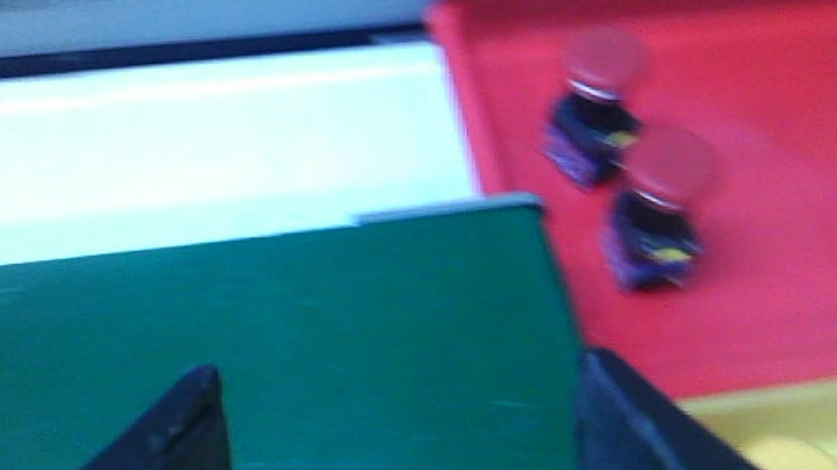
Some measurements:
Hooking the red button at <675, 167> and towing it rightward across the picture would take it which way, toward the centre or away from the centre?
away from the centre
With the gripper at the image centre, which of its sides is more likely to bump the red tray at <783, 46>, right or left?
right
